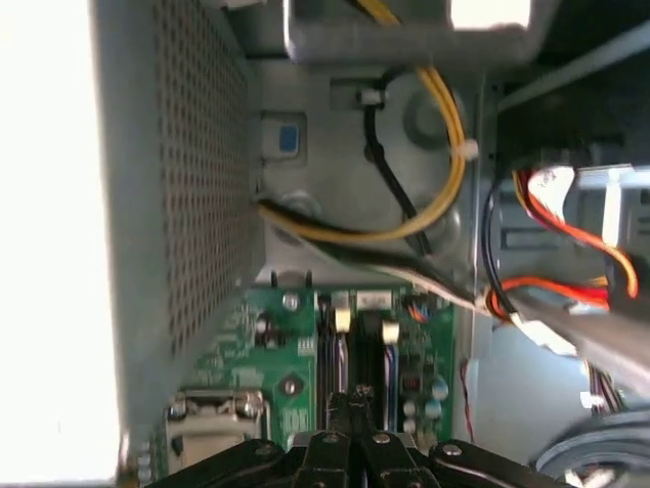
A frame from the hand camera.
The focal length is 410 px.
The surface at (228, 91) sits 123 millimeters from the camera.
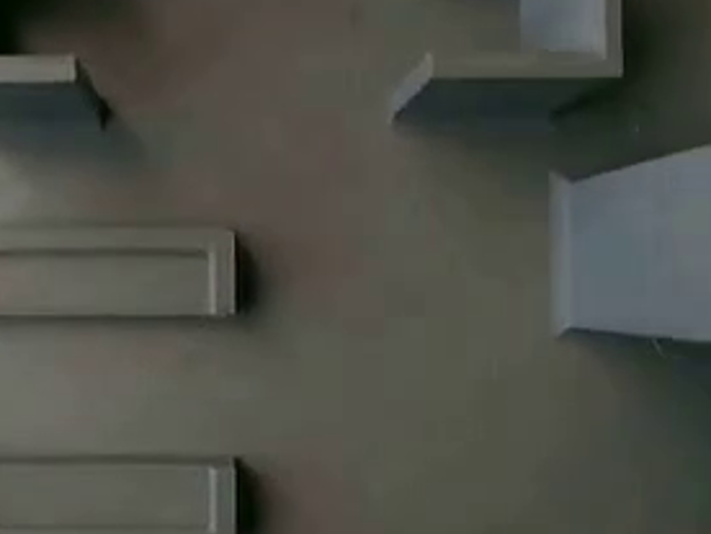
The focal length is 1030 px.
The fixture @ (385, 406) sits 217 millimeters from the camera.
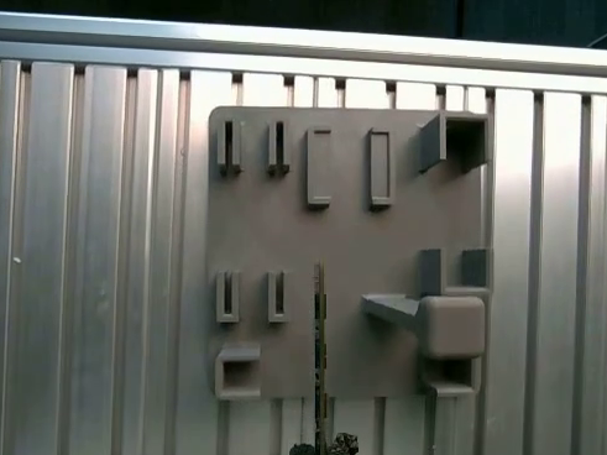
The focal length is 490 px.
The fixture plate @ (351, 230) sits 370 millimeters from the camera.
